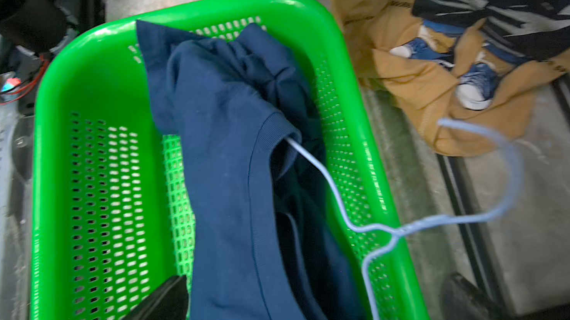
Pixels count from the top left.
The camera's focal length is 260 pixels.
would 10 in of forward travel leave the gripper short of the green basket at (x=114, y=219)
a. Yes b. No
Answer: b
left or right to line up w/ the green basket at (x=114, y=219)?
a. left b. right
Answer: a
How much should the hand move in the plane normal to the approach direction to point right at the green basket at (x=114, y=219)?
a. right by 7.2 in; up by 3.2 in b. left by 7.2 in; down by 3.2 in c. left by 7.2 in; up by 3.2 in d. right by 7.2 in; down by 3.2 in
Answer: b
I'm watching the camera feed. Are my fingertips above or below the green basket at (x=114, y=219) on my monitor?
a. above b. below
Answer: b
